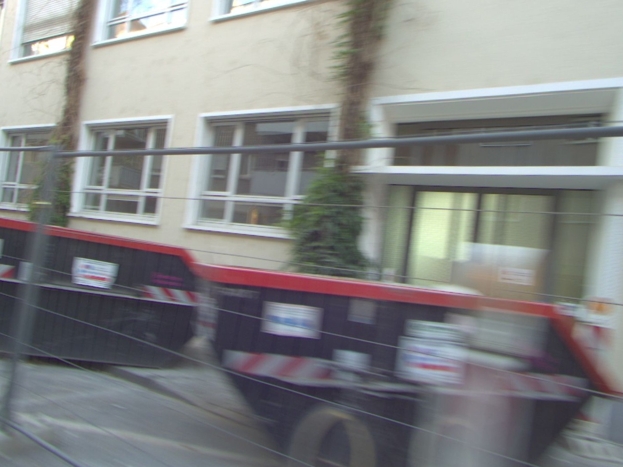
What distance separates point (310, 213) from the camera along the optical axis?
7386 millimetres

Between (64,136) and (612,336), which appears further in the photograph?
(64,136)

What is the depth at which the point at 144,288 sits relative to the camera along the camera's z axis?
17.6 ft

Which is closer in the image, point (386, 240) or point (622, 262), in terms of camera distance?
point (622, 262)

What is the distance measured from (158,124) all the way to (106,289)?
518 centimetres

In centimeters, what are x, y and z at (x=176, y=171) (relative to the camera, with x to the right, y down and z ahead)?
(-267, -118, 894)

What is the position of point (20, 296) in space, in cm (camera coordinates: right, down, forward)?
(-328, 68, 496)

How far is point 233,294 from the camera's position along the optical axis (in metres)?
3.05

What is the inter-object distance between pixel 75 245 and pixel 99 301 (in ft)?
2.24

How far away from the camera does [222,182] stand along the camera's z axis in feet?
33.5

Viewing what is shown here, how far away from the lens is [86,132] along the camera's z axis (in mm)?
10529

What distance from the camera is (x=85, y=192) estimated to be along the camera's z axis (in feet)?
34.4

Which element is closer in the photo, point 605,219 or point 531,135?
point 531,135

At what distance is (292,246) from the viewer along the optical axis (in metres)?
7.55

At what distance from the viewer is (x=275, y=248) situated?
7.67m

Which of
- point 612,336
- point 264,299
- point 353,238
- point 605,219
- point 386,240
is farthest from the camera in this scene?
point 386,240

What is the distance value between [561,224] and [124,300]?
220 inches

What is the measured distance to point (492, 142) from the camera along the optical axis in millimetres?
1611

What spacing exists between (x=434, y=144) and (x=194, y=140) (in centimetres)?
772

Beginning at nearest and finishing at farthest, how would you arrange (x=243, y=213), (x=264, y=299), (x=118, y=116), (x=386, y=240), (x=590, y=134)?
(x=590, y=134)
(x=264, y=299)
(x=386, y=240)
(x=118, y=116)
(x=243, y=213)

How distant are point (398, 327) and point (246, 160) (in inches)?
320

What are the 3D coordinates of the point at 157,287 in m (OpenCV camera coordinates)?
(-1.87, 0.63, 5.41)

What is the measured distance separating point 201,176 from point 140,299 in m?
4.01
